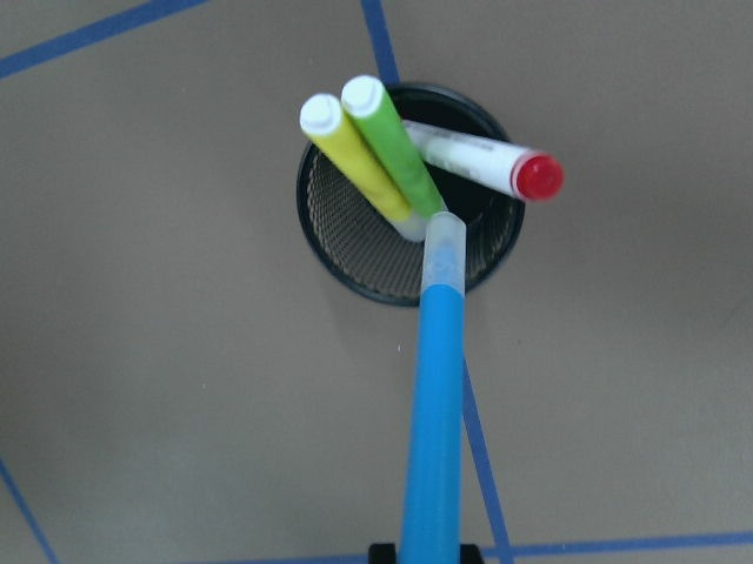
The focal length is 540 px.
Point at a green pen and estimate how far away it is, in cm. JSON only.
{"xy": [365, 99], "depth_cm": 18.0}
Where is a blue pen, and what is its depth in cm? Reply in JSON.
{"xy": [432, 488], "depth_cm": 14.8}
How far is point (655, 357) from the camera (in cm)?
31.0
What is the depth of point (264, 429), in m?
0.383
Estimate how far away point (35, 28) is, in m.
0.315
